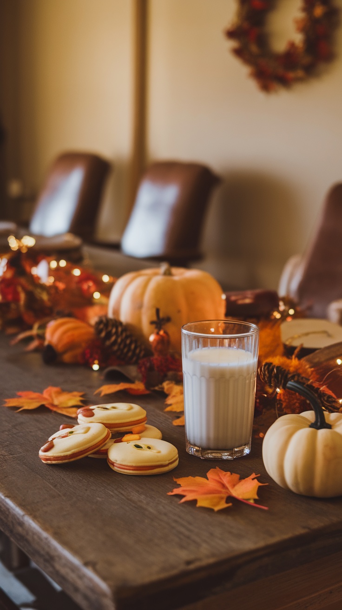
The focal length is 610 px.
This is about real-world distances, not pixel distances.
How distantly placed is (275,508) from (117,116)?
3.83m

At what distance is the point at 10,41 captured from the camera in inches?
208

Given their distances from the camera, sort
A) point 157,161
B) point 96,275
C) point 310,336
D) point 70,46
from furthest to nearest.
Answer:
point 70,46 > point 157,161 > point 96,275 > point 310,336

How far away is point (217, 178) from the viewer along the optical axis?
3084 mm

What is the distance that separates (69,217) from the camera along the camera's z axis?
378 cm

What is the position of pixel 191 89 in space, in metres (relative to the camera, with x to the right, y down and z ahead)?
(0.12, -1.23, 3.50)

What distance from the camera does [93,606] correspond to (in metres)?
0.50

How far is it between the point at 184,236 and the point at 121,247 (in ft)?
1.44

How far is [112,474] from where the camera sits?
2.24 feet

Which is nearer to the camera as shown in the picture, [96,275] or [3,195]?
[96,275]

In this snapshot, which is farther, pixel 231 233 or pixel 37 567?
pixel 231 233

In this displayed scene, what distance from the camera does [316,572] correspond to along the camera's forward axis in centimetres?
65

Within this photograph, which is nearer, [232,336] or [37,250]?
[232,336]

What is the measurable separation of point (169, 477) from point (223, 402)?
109 millimetres

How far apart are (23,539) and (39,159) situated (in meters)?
4.84

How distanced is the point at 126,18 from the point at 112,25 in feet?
0.56

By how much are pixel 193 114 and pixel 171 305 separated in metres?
2.63

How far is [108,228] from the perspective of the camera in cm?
435

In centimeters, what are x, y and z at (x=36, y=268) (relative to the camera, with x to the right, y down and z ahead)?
(-32, -9, 145)

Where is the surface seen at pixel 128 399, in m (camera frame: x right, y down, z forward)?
(-0.07, 0.14, 0.94)

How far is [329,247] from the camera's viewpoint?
2.18m

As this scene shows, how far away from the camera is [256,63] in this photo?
2971 millimetres

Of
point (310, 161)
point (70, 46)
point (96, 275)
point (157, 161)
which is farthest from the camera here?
point (70, 46)
